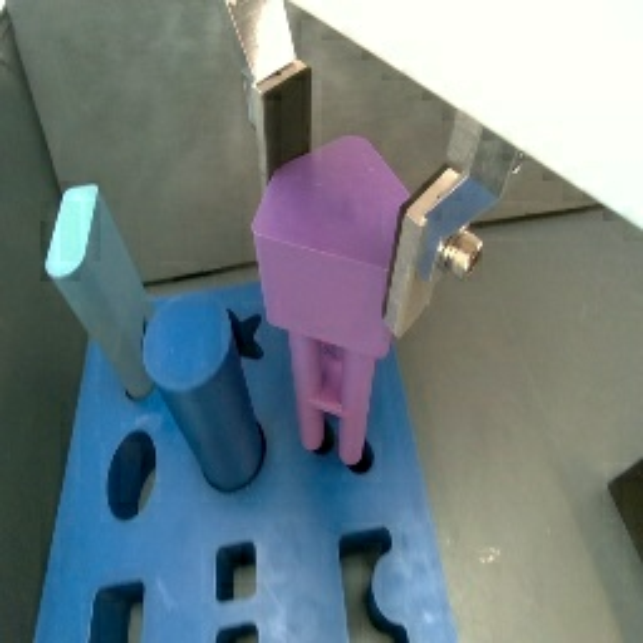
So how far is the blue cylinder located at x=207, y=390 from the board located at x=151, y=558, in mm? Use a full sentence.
The blue cylinder located at x=207, y=390 and the board located at x=151, y=558 sit about 114 millimeters from each other.
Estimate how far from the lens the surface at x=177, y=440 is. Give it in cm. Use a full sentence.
From the viewpoint of this photo, the surface at x=177, y=440 is 26 centimeters away.
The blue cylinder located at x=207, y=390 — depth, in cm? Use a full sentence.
In this image, the depth of the blue cylinder located at x=207, y=390 is roughly 17 centimeters.
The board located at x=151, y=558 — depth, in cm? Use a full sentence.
The camera sees the board located at x=151, y=558 at a depth of 23 centimeters.
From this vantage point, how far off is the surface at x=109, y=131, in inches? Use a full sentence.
In camera coordinates, the surface at x=109, y=131 has a depth of 14 inches.
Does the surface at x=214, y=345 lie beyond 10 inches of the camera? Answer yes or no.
no
